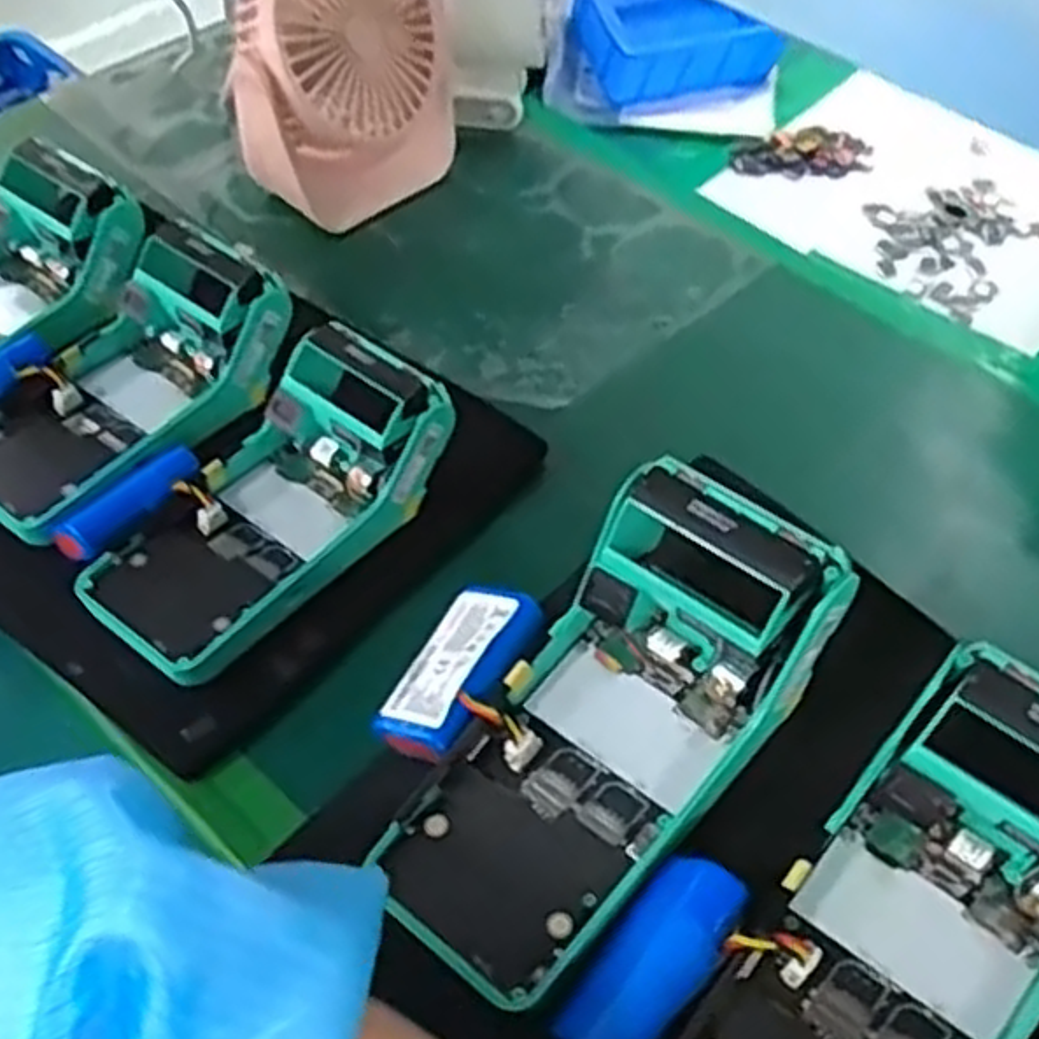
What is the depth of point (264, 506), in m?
0.468
